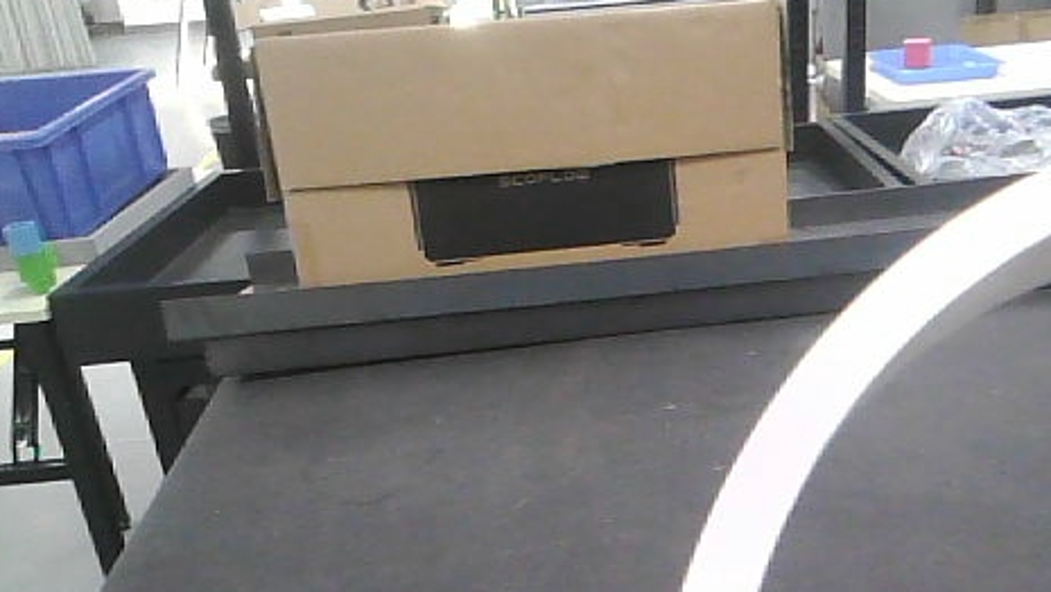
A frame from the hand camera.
Input: If a printed copy of the photo were rotated by 180 degrees once, where would the blue bin at (64,148) be, left or right?
Output: right
Input: If an object sitting exactly at the photo's centre swapped places with the plastic bag at (968,141), which way would the plastic bag at (968,141) move, left or right?
Output: left
